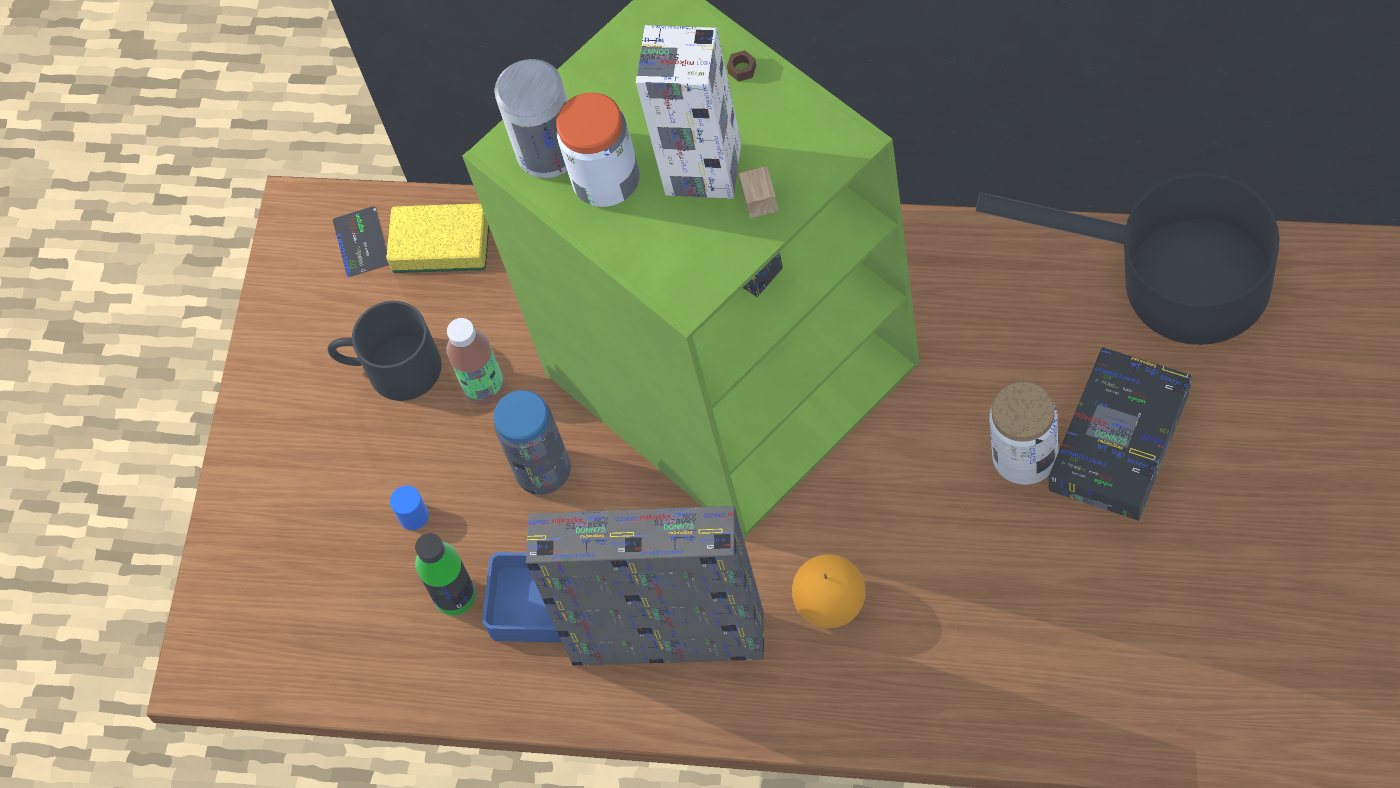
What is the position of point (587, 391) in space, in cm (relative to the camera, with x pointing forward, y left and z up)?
(314.9, 12.6, 0.3)

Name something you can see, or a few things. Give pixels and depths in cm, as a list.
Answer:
- sponge [437,238]: 330.4 cm
- jar [597,149]: 267.4 cm

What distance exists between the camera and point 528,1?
3604 mm

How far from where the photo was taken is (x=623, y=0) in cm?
357.4

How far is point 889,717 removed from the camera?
2998 millimetres

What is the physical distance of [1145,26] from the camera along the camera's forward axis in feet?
11.42

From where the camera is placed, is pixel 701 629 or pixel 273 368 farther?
pixel 273 368

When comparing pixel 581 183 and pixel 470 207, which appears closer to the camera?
pixel 581 183

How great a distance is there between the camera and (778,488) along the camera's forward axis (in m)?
3.13

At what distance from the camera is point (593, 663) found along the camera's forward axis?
10.051 ft

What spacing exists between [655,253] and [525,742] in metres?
0.61

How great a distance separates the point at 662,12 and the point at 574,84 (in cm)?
12.0

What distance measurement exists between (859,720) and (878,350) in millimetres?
444

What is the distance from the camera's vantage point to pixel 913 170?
12.659 feet

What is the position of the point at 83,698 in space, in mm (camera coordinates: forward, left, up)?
(3971, 874, -432)

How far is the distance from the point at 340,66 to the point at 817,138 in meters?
1.79

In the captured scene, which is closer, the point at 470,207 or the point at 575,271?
the point at 575,271

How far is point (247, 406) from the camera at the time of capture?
3.27 metres
